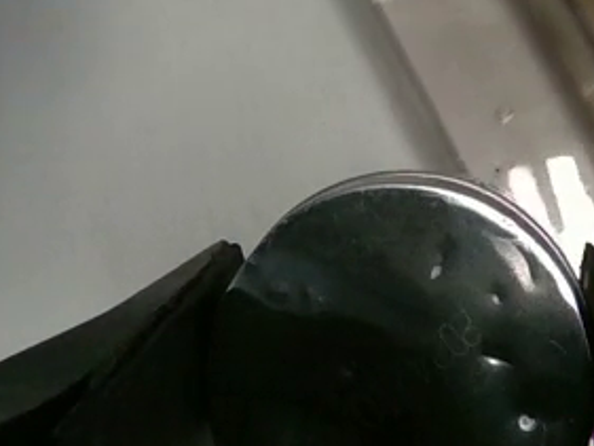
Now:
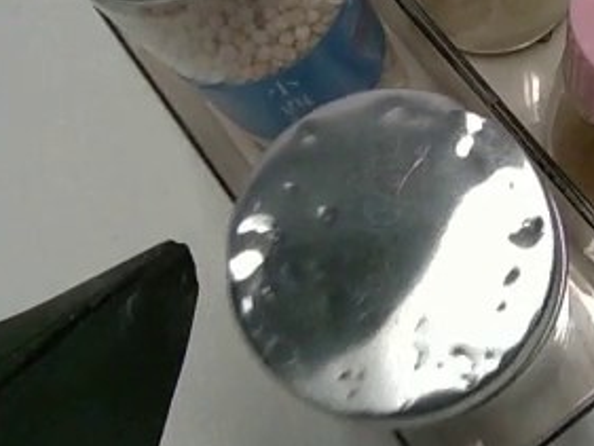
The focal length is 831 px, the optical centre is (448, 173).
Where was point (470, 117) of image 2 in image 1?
moved
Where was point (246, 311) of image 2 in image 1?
moved
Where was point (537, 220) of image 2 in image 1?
moved
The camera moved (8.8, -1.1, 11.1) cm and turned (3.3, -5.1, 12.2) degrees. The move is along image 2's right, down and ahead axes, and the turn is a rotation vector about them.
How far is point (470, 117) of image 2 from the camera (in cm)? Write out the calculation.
In image 1: it moved, so can't triangulate
Estimated depth ≈ 14.5 cm
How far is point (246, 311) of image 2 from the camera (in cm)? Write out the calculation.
In image 1: it moved, so can't triangulate
Estimated depth ≈ 13.9 cm
